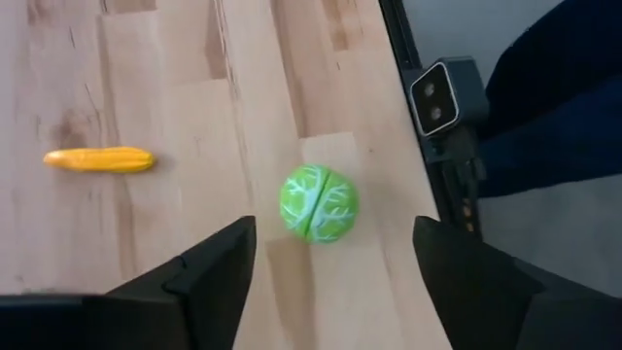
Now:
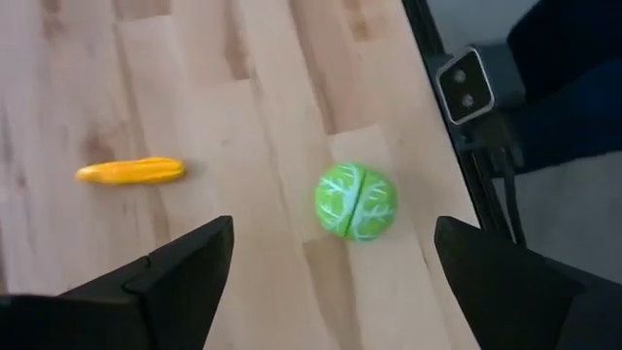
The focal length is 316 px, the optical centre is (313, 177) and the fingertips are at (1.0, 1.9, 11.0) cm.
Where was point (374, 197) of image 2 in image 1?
[334, 199]
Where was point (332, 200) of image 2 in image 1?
[294, 200]
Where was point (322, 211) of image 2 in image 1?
[284, 211]
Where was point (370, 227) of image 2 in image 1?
[330, 229]
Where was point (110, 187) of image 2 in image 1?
[77, 173]
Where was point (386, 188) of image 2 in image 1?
[347, 191]
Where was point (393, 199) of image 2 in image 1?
[353, 203]
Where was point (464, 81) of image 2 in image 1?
[432, 94]
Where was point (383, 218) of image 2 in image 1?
[342, 220]
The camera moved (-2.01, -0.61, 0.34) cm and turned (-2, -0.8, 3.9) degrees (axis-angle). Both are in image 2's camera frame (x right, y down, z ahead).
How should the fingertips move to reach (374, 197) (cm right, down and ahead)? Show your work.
Same point in image 1: (334, 199)
Lens distortion: small
With the camera's turn undone = (334, 199) rotated by (2, 0.8, -3.9) degrees = (339, 186)
Parallax in x = 339 - 374 = -35 px
Pixels from centre = 339 - 313 = 26 px
Depth = (focal length × move right - pixels from centre × move ahead) / parallax = (316 × (-2.01) - 26 × 0.34) / (-35) = (-635.16 - 8.84) / (-35) = -644 / (-35) = 18.4 cm
Right of the camera = (x - centre x) × depth / focal length = (374 - 313) × 18.4 / 316 = 3.6 cm
Down from the camera = (y - centre y) × depth / focal length = (197 - 177) × 18.4 / 316 = 1.2 cm
Offset = (right, down, depth) - fingertips = (3.6, 1.2, 18.4) - (1.0, 1.9, 11.0) = (2.6, -0.7, 7.4) cm
If I closed now, would that point be between the fingertips? no
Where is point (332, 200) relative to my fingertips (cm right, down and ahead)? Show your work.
Same point in image 1: (294, 200)
Lens distortion: small
With the camera's turn undone = (294, 200) rotated by (2, 0.8, -3.9) degrees = (300, 190)
Parallax in x = 300 - 332 = -32 px
Pixels from centre = 300 - 313 = -13 px
Depth = (focal length × move right - pixels from centre × move ahead) / parallax = (316 × (-2.01) - (-13) × 0.34) / (-32) = (-635.16 - (-4.42)) / (-32) = -630.74 / (-32) = 19.7 cm
Right of the camera = (x - centre x) × depth / focal length = (332 - 313) × 19.7 / 316 = 1.2 cm
Down from the camera = (y - centre y) × depth / focal length = (200 - 177) × 19.7 / 316 = 1.4 cm
Offset = (right, down, depth) - fingertips = (1.2, 1.4, 19.7) - (1.0, 1.9, 11.0) = (0.2, -0.5, 8.7) cm
If I closed now, would that point be between the fingertips? no
